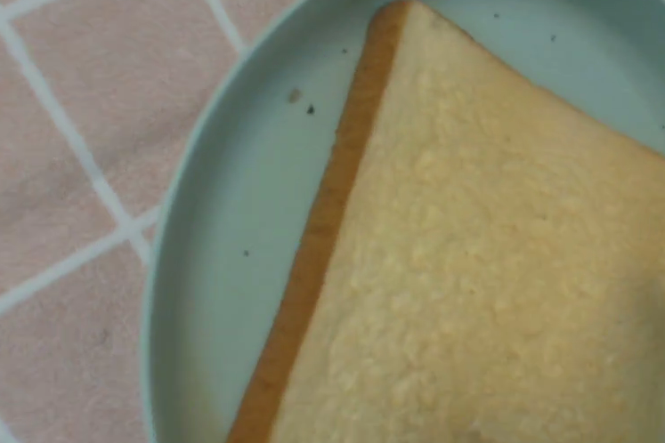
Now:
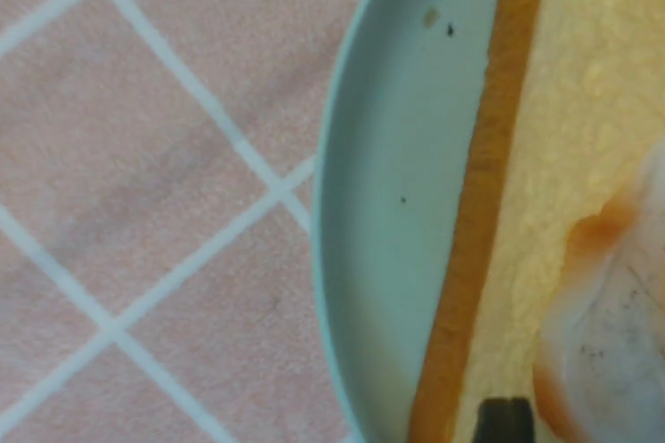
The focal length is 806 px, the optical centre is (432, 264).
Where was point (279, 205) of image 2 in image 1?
[125, 243]
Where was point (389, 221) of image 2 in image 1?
[231, 280]
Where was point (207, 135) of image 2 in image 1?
[69, 173]
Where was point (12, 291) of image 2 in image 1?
out of view
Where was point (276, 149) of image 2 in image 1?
[134, 197]
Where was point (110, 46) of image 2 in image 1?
out of view
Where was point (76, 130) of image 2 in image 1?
out of view
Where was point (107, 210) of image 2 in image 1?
out of view
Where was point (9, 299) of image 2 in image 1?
out of view
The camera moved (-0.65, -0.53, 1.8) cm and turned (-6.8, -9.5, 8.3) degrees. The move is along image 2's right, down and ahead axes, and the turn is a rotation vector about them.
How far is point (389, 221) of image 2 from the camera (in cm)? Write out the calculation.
Same point in image 1: (231, 280)
Lens distortion: small
Without the rotation = (231, 280) rotated by (6.8, 9.5, -8.3) degrees = (365, 204)
Parallax in x = 365 - 389 = -24 px
Pixels from centre = 365 - 432 = -67 px
Depth = (focal length * move right - pixels from centre * move ahead) / parallax = (806 * (-0.65) - (-67) * 1.8) / (-24) = (-523.9 - (-120.6)) / (-24) = -403.3 / (-24) = 16.8 cm
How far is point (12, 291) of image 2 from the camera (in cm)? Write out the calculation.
Same point in image 1: out of view, so can't triangulate
Estimated depth ≈ 14.9 cm
